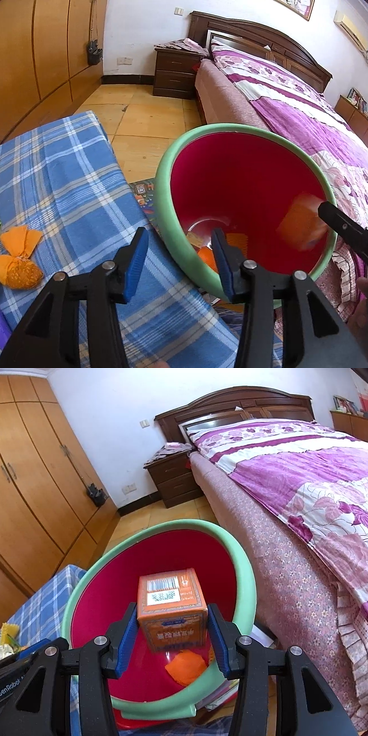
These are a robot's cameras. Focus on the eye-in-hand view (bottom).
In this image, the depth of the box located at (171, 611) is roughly 9.7 cm.
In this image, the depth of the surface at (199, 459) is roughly 123.3 cm.
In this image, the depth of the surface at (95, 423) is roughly 140.5 cm.
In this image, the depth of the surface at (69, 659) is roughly 5.6 cm.
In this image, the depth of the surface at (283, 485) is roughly 36.2 cm.
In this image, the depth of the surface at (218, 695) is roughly 27.2 cm.
